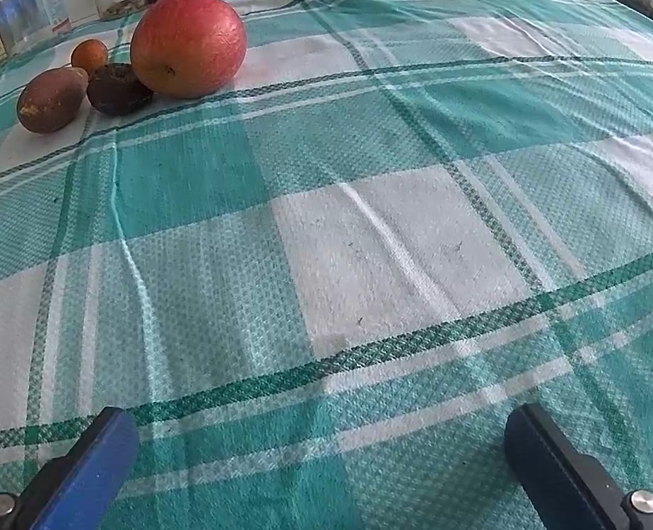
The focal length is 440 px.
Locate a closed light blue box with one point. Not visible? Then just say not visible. not visible
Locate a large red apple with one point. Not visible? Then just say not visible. (189,44)
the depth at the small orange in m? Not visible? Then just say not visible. 0.283
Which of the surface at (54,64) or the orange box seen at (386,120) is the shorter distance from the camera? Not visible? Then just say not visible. not visible
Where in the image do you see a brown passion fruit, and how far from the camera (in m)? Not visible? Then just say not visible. (52,98), 0.216 m
